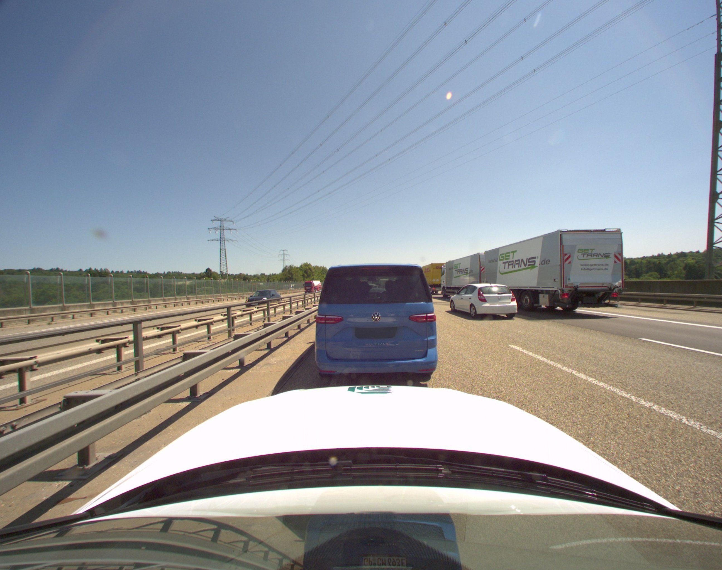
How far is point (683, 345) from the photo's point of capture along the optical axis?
611 cm

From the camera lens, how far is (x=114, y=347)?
509 centimetres

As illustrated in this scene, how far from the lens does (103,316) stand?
73.8 feet

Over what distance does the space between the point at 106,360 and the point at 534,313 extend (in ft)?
49.6

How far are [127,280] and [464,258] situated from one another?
32.3 m

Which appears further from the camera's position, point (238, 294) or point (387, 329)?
point (238, 294)

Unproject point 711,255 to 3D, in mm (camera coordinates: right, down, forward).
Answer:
(37948, -3000, 29648)

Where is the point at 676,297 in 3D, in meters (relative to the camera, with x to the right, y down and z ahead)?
(15.87, 0.73, 13.82)

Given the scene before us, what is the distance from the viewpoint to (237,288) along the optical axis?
4895cm

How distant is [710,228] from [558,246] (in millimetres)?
35178

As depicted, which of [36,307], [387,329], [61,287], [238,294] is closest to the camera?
[387,329]

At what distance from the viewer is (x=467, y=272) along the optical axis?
21.9 m

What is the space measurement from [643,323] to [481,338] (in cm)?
657

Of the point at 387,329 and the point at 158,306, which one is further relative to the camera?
the point at 158,306

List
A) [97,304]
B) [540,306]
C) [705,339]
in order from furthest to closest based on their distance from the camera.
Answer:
[97,304], [540,306], [705,339]

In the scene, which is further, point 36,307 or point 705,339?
point 36,307

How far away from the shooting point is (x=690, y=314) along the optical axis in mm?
11374

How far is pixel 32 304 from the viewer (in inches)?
748

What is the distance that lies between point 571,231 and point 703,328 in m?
4.96

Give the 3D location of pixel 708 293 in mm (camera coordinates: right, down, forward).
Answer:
(17042, 484, 13454)

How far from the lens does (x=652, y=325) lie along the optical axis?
29.1 feet

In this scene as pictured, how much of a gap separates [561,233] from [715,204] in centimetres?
3555

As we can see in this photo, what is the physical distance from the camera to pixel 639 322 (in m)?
9.54
